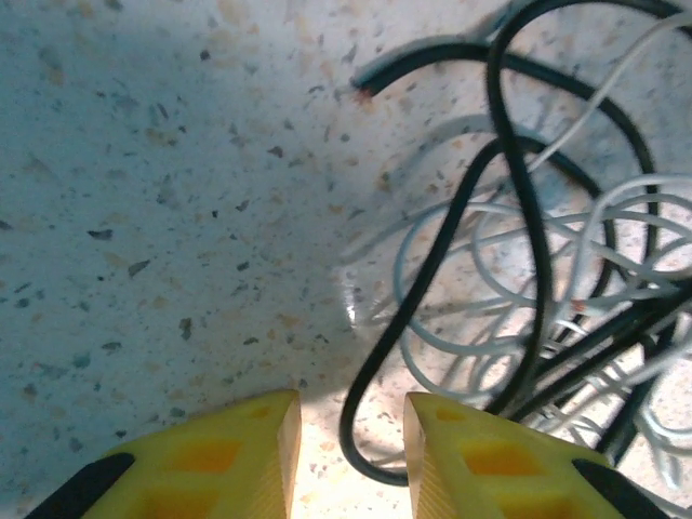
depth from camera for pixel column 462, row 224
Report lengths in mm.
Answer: about 98 mm
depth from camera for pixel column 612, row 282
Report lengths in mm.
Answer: about 133 mm
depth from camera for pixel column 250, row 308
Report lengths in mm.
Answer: about 80 mm
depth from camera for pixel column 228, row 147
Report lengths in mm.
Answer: about 69 mm
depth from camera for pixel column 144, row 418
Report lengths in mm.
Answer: about 78 mm
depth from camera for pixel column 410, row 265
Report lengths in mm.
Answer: about 95 mm
